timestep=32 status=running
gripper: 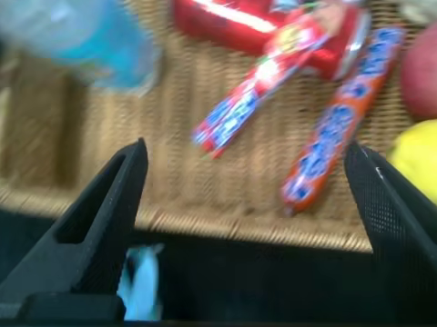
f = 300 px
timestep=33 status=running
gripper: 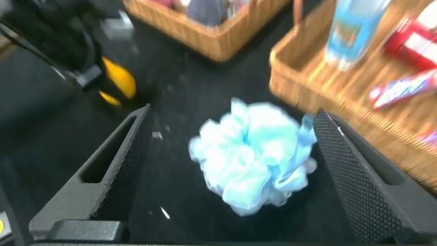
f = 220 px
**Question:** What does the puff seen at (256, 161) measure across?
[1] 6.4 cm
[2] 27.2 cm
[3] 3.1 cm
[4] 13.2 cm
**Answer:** 4

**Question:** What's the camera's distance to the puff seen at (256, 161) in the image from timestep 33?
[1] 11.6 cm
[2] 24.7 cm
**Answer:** 2

